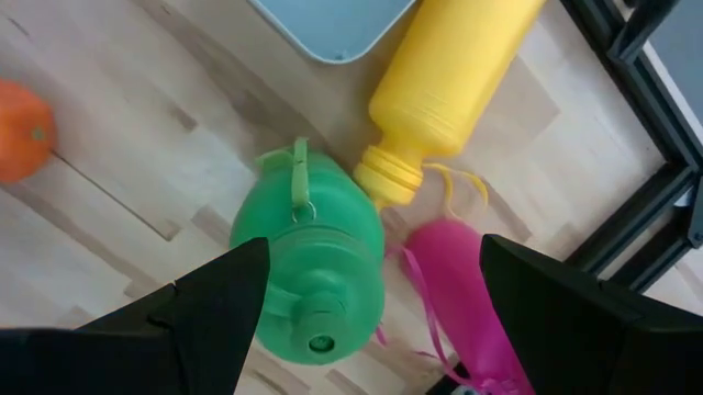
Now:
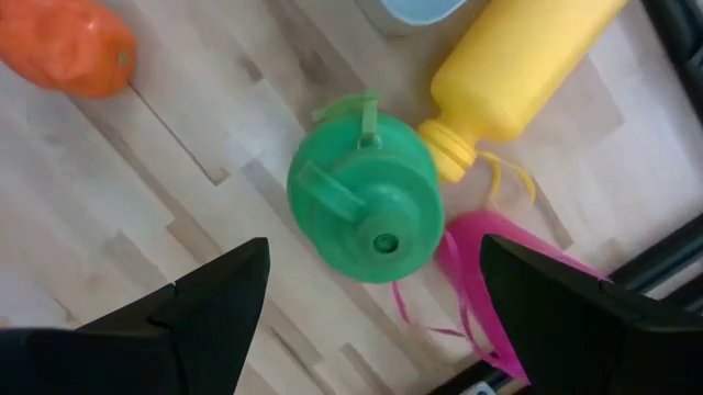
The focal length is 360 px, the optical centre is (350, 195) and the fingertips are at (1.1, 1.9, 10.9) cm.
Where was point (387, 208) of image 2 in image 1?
[322, 302]
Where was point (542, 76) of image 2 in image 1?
[473, 92]
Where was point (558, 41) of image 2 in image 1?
[483, 56]
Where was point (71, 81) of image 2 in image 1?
out of view
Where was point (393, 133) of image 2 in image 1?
[329, 190]
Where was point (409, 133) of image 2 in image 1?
[346, 185]
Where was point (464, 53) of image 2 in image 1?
[394, 81]
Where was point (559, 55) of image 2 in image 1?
[486, 69]
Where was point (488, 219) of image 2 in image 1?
[446, 229]
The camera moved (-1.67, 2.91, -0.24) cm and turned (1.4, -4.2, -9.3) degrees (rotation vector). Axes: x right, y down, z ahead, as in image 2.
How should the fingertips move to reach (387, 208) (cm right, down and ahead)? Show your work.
Match in image 1: (322, 302)
Lens distortion: small
Corrected for the turn = (322, 302) rotated by (-1.4, 4.2, 9.3) degrees = (331, 307)
Disparity in y = 307 − 208 = 99 px
Pixels from centre = 307 − 195 = 112 px
Depth = (focal length × move down − pixels from centre × move ahead) ÷ disparity = (360 × 2.91 − 112 × (-0.24)) ÷ 99 = (1047.6 − (-26.88)) ÷ 99 = 1074.48 ÷ 99 = 10.9 cm
Right of the camera = (x − centre x) × depth ÷ focal length = (387 − 350) × 10.9 ÷ 360 = 1.1 cm
Down from the camera = (y − centre y) × depth ÷ focal length = (208 − 195) × 10.9 ÷ 360 = 0.4 cm
From the fingertips = (right, down, depth) − fingertips = (1.1, 0.4, 10.9) − (1.1, 1.9, 10.9) = (0.0, -1.5, 0.0) cm
Between the fingers? maybe
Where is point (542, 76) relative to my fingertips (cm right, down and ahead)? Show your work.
Match in image 1: (473, 92)
Lens distortion: small
Corrected for the turn = (473, 92) rotated by (-1.4, 4.2, 9.3) degrees = (517, 122)
Disparity in y = 122 − 76 = 46 px
Pixels from centre = 122 − 195 = -73 px
Depth = (focal length × move down − pixels from centre × move ahead) ÷ disparity = (360 × 2.91 − (-73) × (-0.24)) ÷ 46 = (1047.6 − 17.52) ÷ 46 = 1030.08 ÷ 46 = 22.4 cm
Right of the camera ≈ 12.1 cm
Down from the camera ≈ -7.5 cm
From the fingertips = (right, down, depth) − fingertips = (12.1, -7.5, 22.4) − (1.1, 1.9, 10.9) = (11.0, -9.4, 11.5) cm
Between the fingers? no
